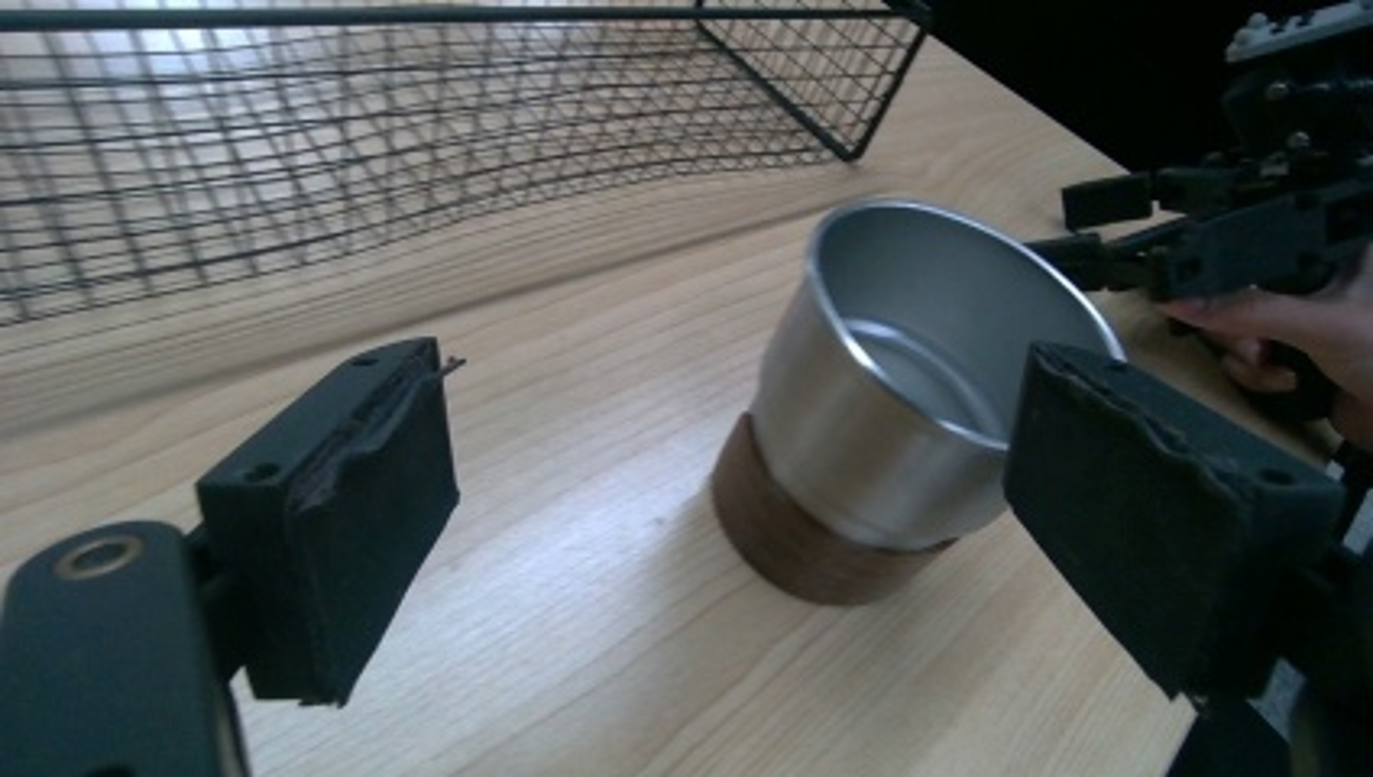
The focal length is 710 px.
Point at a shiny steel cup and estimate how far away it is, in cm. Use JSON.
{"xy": [856, 480], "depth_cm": 15.3}
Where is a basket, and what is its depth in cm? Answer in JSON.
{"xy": [241, 140], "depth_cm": 25.0}
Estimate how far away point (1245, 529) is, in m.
0.064
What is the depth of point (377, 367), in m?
0.089
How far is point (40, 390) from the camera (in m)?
0.175
